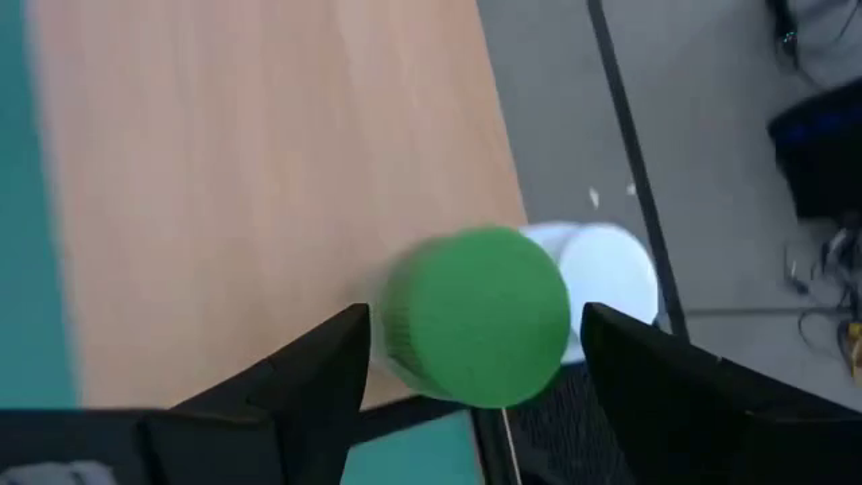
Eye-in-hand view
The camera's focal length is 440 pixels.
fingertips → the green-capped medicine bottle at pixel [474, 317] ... 0.2 inches.
